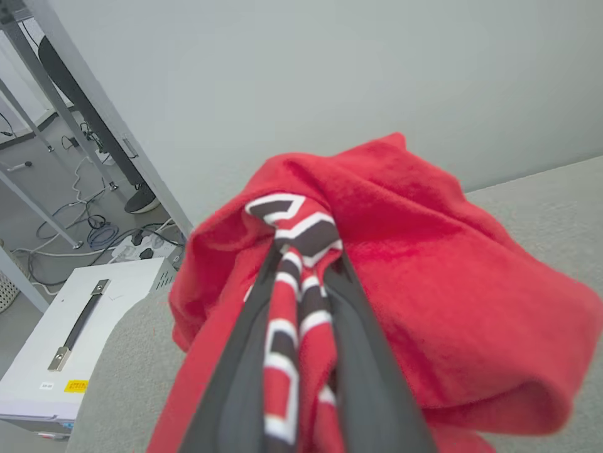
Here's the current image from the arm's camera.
Prompt: Depth to the surface at column 178, row 241, please. Use cm. Tell me briefly.
Response: 94.1 cm or so.

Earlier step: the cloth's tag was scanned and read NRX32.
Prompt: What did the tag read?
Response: The tag read NRX32.

Prompt: Compare the white box located at column 81, row 315 with the plain wall located at column 395, row 76: which one is closer to the camera? Tell me briefly.
Response: the plain wall

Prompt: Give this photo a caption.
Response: Red fabric with a zigzag trim pinched in a gripper.

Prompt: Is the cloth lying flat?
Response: No, it is bunched up and held in the gripper.

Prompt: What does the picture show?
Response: A gripper holds a bunched red cloth with a black, white and grey zigzag trim above a grey surface, with a white box and tangled cables to the left.

